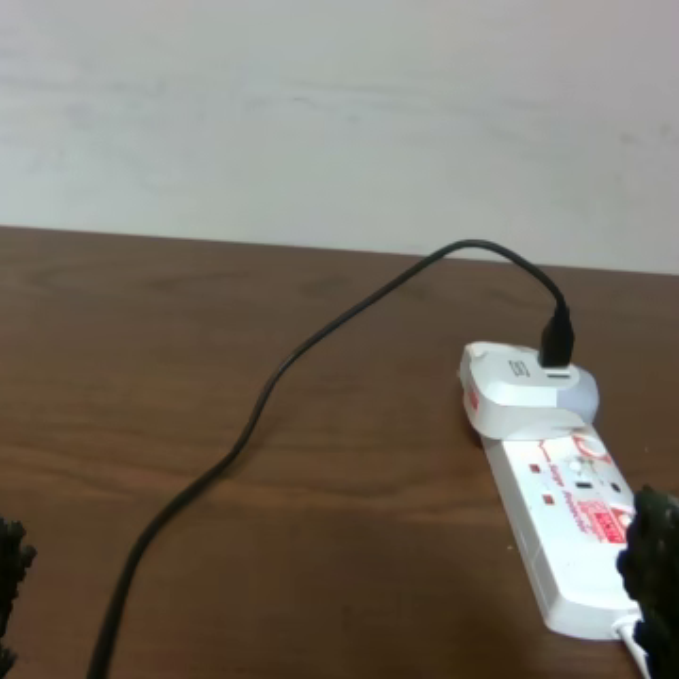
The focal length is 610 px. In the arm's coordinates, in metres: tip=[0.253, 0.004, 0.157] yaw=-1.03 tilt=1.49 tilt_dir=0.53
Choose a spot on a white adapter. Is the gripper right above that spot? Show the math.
White adapter: pixel (529, 404)
Going straight down, the gripper lands: below the picture
Gap right in the picture: about 0.126 m
Gap up in the picture: about 0.204 m
Picture right, in the arm's axes = (cos(yaw), sin(yaw)) = (cos(-1.03), sin(-1.03)) = (0.515, -0.857)
Picture up, in the arm's axes = (-sin(yaw), cos(yaw)) = (0.857, 0.515)
Move = gap right * picture right + gap up * picture up = 0.126 * (0.515, -0.857) + 0.204 * (0.857, 0.515) = (0.240, -0.003) m
Goal = tip + move = (0.253, 0.004) + (0.240, -0.003) = (0.493, 0.001) m
Length of the move = sqrt(0.240^2 + (-0.003)^2) = 0.240 m
Lined up (within 0.02 m)? 0.240 >= 0.02, so no
